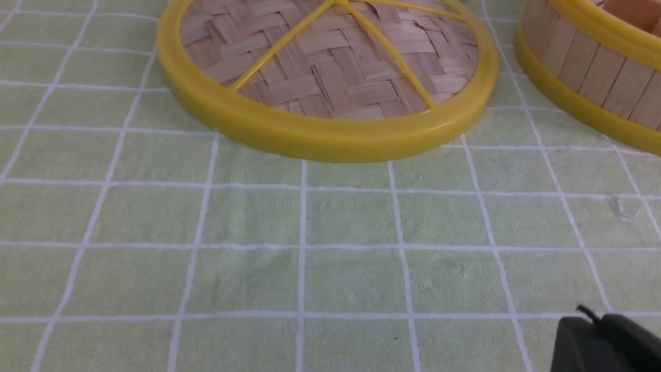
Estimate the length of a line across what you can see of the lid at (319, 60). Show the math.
Actual span ~ 17.6 cm
Opposite edges: (192, 60), (477, 60)
Span in the image = 477 - 192 = 285 px
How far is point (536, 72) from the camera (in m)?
0.370
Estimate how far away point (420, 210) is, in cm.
27.9
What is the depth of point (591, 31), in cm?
32.1
